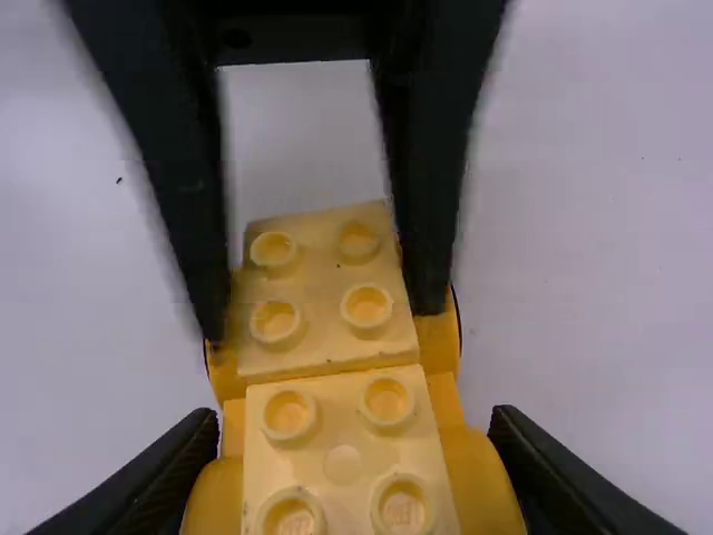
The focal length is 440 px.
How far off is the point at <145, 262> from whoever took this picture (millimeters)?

148 millimeters

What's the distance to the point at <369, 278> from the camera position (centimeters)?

8.4 centimeters

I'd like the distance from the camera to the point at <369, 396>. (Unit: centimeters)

7.3 centimeters

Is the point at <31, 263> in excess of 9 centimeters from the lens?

yes

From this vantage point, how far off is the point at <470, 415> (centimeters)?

11.1 centimeters

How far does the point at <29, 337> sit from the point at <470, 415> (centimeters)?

13.1 centimeters

